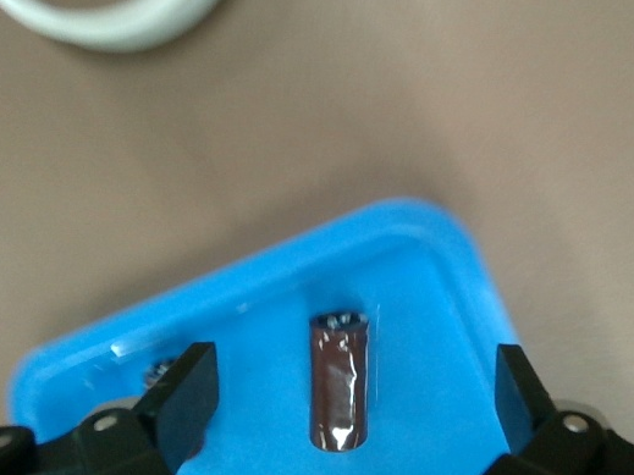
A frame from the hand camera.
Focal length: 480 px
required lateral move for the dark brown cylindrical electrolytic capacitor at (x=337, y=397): Left.
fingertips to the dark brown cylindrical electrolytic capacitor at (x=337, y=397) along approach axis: 4.8 centimetres.
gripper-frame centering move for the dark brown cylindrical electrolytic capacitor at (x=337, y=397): Left by 1.2 centimetres, down by 3.7 centimetres.
